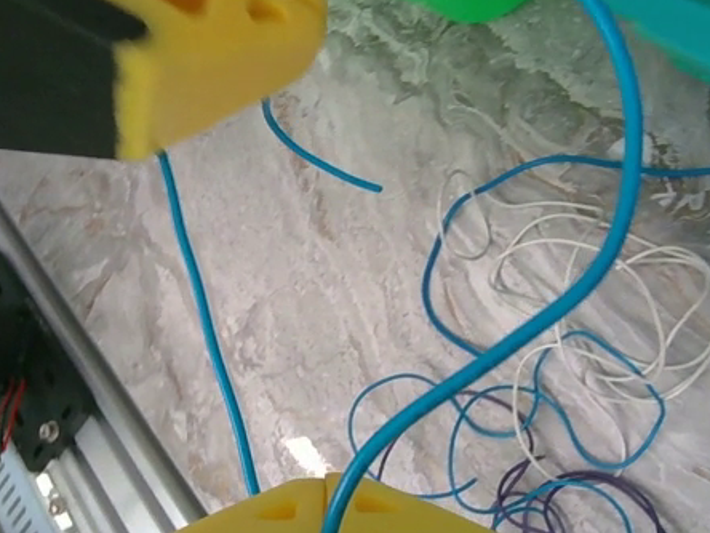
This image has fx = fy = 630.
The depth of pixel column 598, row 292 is 29.2 cm.
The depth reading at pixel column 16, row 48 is 8.1 cm.
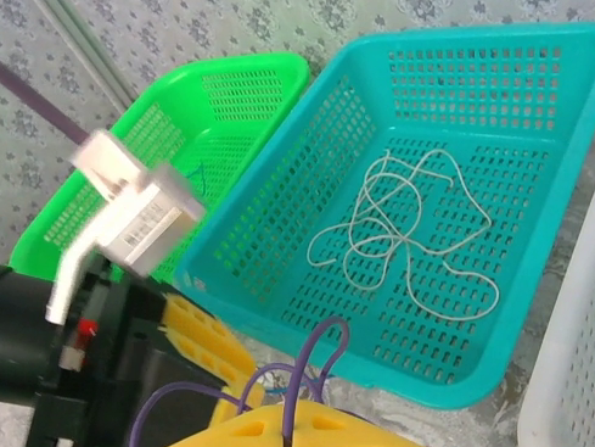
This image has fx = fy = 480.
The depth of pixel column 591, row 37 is 39.6 cm.
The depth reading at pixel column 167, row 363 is 18.9 cm.
